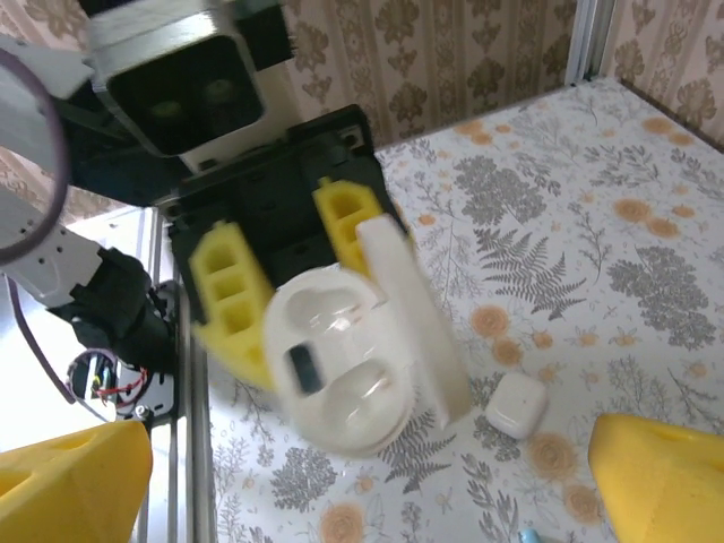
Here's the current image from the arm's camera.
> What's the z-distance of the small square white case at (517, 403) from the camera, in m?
Roughly 0.402 m.
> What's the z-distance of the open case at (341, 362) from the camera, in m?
Roughly 0.132 m.
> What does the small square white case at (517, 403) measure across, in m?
0.046 m
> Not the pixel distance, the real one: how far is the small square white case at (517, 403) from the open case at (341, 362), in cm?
Approximately 32.1 cm.
